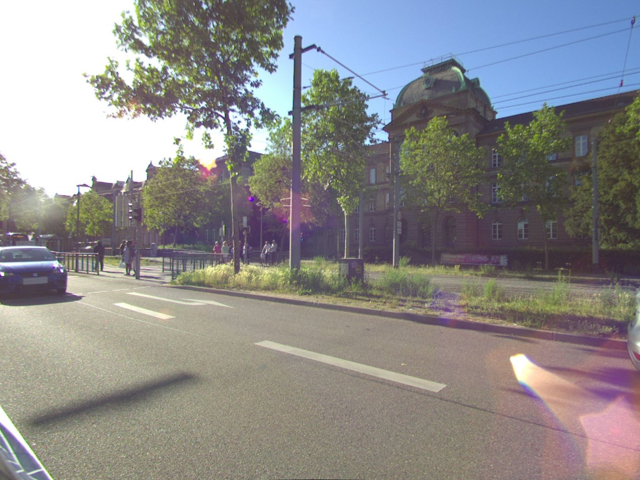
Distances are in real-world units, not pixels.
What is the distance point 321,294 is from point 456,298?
3404mm

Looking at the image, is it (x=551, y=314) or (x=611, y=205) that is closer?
(x=551, y=314)

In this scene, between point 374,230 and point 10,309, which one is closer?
point 10,309

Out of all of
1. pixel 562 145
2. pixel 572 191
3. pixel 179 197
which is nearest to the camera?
pixel 562 145

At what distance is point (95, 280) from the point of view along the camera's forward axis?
666 inches

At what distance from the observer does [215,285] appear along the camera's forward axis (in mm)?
12560

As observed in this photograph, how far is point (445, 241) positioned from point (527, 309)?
155 ft

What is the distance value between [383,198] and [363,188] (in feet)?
131

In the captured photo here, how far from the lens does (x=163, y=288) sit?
13268 mm

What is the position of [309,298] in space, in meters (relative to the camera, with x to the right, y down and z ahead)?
(-0.25, 1.40, 9.81)

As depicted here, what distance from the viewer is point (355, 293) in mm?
10332

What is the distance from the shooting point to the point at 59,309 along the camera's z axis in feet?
30.5

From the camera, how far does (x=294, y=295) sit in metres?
10.5

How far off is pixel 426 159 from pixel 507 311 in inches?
974

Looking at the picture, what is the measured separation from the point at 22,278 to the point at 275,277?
7.21 meters

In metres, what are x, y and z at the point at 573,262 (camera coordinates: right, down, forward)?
(16.10, 1.40, 25.37)

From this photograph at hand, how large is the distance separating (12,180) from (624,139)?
60842 millimetres

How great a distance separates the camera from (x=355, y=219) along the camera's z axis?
6700 centimetres

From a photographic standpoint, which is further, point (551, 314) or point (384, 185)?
point (384, 185)

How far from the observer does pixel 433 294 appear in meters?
9.50

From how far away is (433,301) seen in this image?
8.99 m

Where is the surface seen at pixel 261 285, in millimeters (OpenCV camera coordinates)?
(-1766, 1324, 11985)

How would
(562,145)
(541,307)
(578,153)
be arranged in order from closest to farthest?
1. (541,307)
2. (562,145)
3. (578,153)
